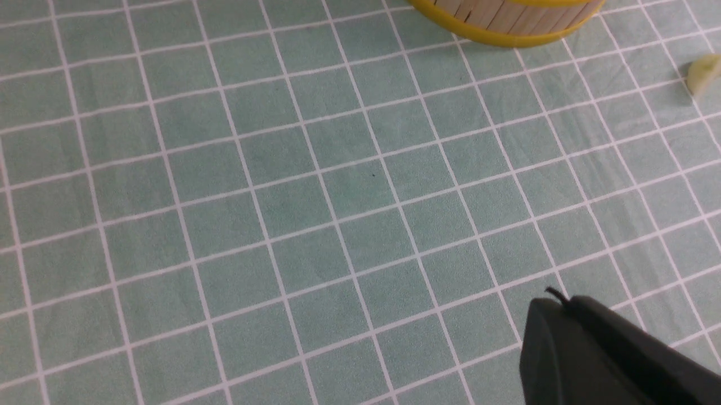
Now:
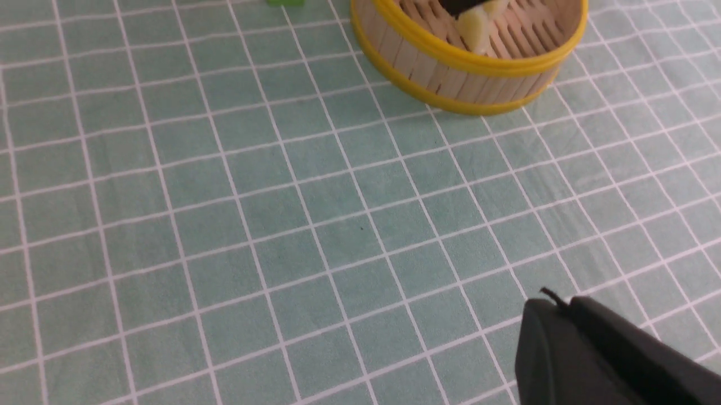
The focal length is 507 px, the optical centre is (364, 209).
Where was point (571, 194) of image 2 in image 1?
[609, 140]
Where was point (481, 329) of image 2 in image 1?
[497, 286]
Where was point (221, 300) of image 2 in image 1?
[219, 250]
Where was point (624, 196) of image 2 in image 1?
[668, 143]
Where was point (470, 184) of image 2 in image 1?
[496, 127]
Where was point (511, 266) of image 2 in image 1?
[536, 220]
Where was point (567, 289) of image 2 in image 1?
[596, 246]
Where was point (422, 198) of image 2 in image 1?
[442, 142]
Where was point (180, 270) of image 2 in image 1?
[175, 217]
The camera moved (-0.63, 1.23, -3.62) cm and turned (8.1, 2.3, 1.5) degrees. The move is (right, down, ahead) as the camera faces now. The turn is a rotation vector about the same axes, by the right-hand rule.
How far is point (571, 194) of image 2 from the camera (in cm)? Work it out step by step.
Same point in image 1: (609, 140)
Lens distortion: small
With the camera's turn undone = (609, 140) rotated by (-8.1, -2.3, -1.5) degrees = (581, 207)
Disparity in y = 207 - 194 = 13 px
Pixels from centre = 207 - 209 = -2 px
Depth = (focal length * move down - pixels from centre * move ahead) / disparity = (507 * 1.23 - (-2) * (-3.62)) / 13 = (623.61 - 7.24) / 13 = 616.37 / 13 = 47.4 cm
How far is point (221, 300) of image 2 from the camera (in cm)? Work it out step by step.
Same point in image 1: (219, 250)
Lens distortion: small
With the camera's turn undone = (219, 250) rotated by (-8.1, -2.3, -1.5) degrees = (195, 329)
Disparity in y = 329 - 300 = 29 px
Pixels from centre = 329 - 209 = 120 px
Depth = (focal length * move down - pixels from centre * move ahead) / disparity = (507 * 1.23 - 120 * (-3.62)) / 29 = (623.61 - (-434.4)) / 29 = 1058.01 / 29 = 36.5 cm
